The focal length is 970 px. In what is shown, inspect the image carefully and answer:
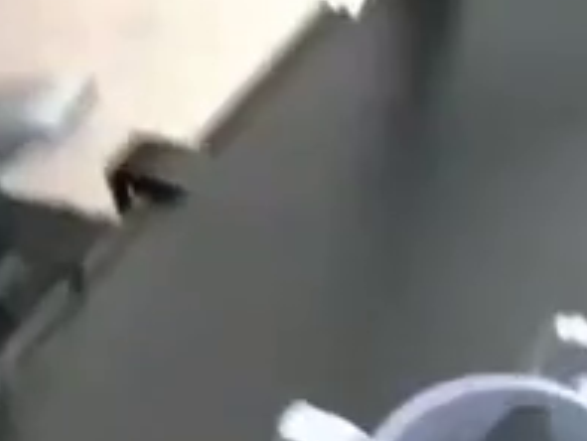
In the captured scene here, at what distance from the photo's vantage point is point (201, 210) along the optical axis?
0.46 meters

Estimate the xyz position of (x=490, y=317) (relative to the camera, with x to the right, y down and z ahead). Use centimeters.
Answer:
(8.5, 4.2, 41.0)

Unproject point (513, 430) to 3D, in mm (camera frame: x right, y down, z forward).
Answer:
(22, 21, 93)

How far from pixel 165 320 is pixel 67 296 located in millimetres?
42

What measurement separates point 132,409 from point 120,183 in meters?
0.13

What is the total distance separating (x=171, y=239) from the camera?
1.471ft

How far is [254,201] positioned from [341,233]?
4.5 cm

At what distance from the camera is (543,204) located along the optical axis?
0.45m

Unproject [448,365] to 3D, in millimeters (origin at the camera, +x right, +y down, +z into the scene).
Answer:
(64, 60, 394)

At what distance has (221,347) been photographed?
0.41 m

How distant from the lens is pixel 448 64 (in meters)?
0.53

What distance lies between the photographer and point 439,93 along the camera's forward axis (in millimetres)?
512

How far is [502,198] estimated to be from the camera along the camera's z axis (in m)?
0.46

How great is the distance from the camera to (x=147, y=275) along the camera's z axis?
436 millimetres

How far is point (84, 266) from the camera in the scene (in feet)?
1.45
